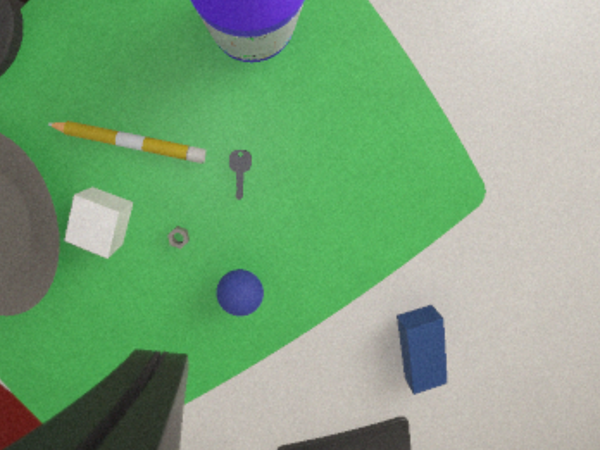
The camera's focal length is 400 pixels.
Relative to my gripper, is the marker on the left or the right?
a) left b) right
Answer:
a)
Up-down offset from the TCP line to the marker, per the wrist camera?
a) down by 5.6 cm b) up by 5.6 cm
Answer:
b)
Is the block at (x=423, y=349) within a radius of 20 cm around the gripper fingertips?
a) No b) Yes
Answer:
a)
